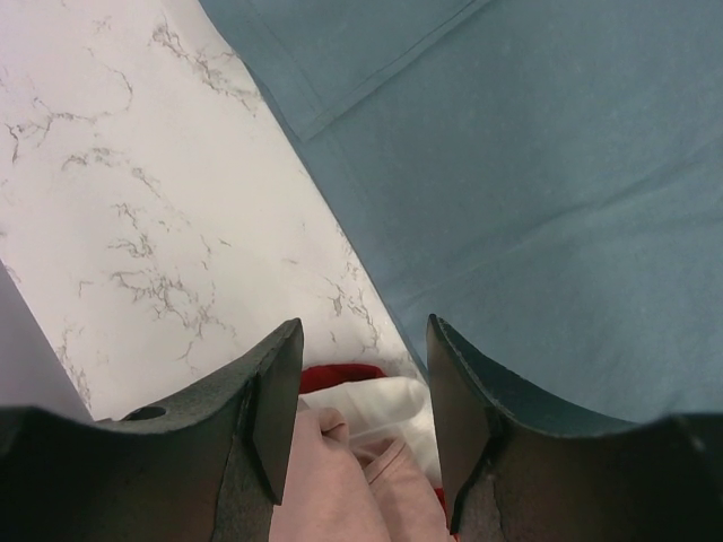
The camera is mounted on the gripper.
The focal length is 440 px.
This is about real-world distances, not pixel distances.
Q1. The point at (x=225, y=452) and the point at (x=329, y=76): distance?
A1. 229 millimeters

Q2. Range to the point at (x=73, y=411)?
A2. 334 millimeters

Q3. I need to know which is nearer the camera, the point at (x=225, y=452) or the point at (x=522, y=46).
A3. the point at (x=225, y=452)

